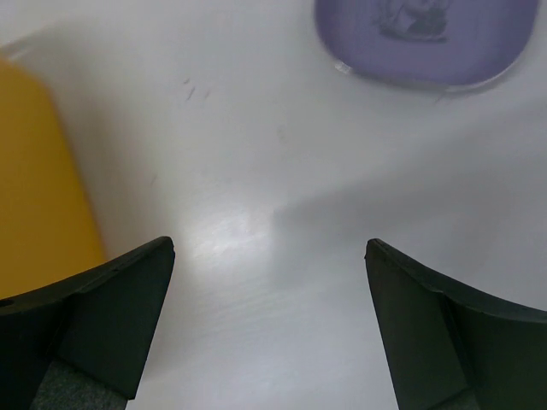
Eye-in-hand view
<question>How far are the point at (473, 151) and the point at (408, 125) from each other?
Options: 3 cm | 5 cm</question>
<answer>5 cm</answer>
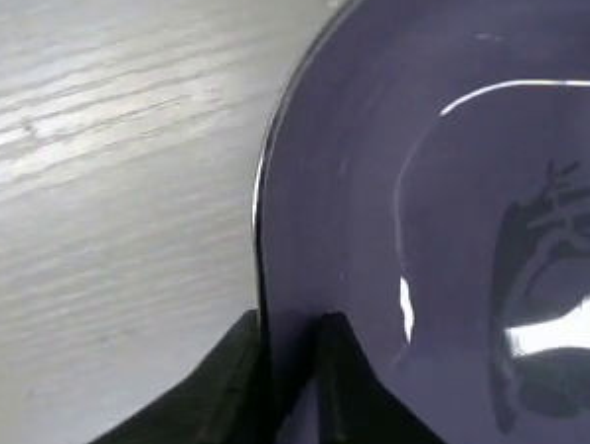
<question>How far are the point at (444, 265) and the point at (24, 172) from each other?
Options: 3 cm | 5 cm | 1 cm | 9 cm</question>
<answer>9 cm</answer>
